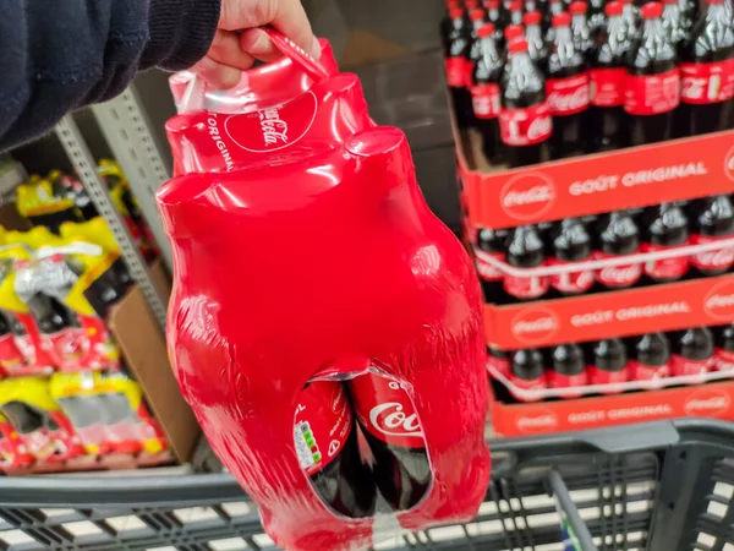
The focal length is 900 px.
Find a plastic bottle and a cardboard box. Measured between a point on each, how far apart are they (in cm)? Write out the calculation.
Plastic bottle: at (567, 92), depth ≈ 153.6 cm
Cardboard box: at (154, 366), depth ≈ 196.2 cm
Offset across the image ≈ 95.7 cm
Depth offset = 196.2 − 153.6 = 42.6 cm
Distance = √(offset across the image² + depth offset²) = √(95.7² + 42.6²) = 104.8 cm
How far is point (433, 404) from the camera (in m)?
1.009
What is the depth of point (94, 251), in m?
1.840
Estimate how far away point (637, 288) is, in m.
1.627
